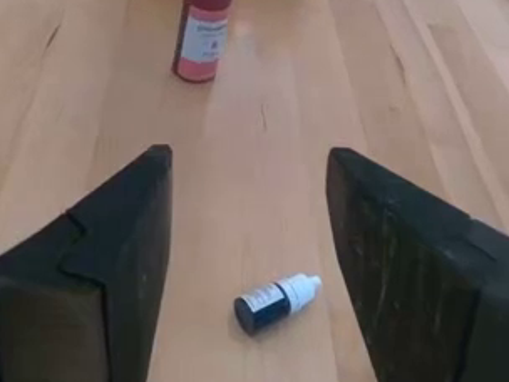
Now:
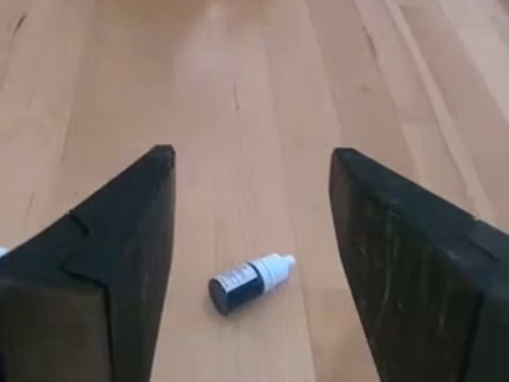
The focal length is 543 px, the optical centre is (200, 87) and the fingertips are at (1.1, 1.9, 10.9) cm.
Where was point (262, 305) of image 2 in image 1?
[288, 326]
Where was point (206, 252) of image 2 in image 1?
[233, 270]
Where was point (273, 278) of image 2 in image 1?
[300, 300]
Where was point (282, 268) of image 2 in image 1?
[308, 289]
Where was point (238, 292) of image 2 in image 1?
[264, 312]
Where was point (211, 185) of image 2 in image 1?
[238, 203]
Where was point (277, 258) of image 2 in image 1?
[303, 279]
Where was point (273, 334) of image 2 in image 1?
[299, 355]
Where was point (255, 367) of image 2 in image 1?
out of view
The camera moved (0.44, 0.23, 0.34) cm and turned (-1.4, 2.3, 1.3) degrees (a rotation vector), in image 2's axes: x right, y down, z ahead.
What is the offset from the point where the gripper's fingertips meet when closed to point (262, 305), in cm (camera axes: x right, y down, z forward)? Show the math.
Same point in image 1: (288, 326)
Lens distortion: small
Corrected for the turn = (288, 326) rotated by (1.4, -2.3, -1.3) degrees = (270, 307)
Parallax in x = 270 - 262 = 8 px, too small to triangulate
Depth by eye ≈ 28.0 cm
Right of the camera = (x - centre x) · depth / focal length = (262 - 200) · 28.0 / 543 = 3.2 cm
Down from the camera = (y - centre y) · depth / focal length = (305 - 87) · 28.0 / 543 = 11.2 cm
From the fingertips = (right, down, depth) - fingertips = (3.2, 11.2, 28.0) - (1.1, 1.9, 10.9) = (2.1, 9.3, 17.1) cm
Is that point where the fingertips would close? no
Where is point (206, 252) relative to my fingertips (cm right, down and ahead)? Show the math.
Same point in image 1: (233, 270)
Lens distortion: small
Corrected for the turn = (233, 270) rotated by (1.4, -2.3, -1.3) degrees = (215, 254)
Parallax in x = 215 - 206 = 9 px, too small to triangulate
Depth by eye ≈ 29.7 cm
Right of the camera = (x - centre x) · depth / focal length = (206 - 200) · 29.7 / 543 = 0.3 cm
Down from the camera = (y - centre y) · depth / focal length = (252 - 87) · 29.7 / 543 = 9.0 cm
From the fingertips = (right, down, depth) - fingertips = (0.3, 9.0, 29.7) - (1.1, 1.9, 10.9) = (-0.8, 7.1, 18.8) cm
Is that point where the fingertips would close? no
